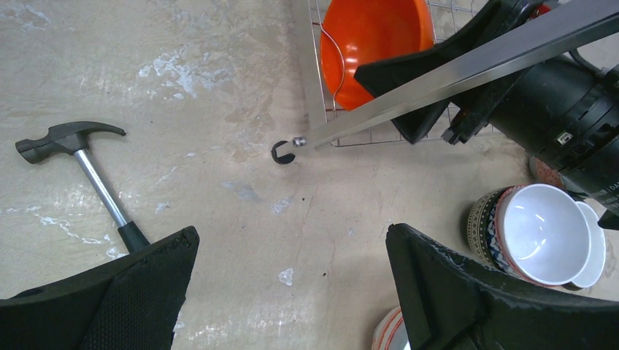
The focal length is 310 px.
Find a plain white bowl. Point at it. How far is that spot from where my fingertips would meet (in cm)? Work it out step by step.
Where the fingertips would meet: pixel (297, 231), depth ≈ 14.8 cm
Plain white bowl: pixel (544, 235), depth ≈ 38.1 cm
Forward = object depth - fingertip depth = 38.1 - 14.8 = 23.3 cm
Right of the fingertips ≈ 29.1 cm
Down from the fingertips ≈ 4.5 cm
Total distance = √(forward² + right² + down²) = √(23.3² + 29.1² + 4.5²) = 37.5 cm
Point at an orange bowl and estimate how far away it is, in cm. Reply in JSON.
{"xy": [379, 29], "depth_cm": 27.2}
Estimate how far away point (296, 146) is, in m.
0.25
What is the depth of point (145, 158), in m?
0.26
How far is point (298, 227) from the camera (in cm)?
31.9
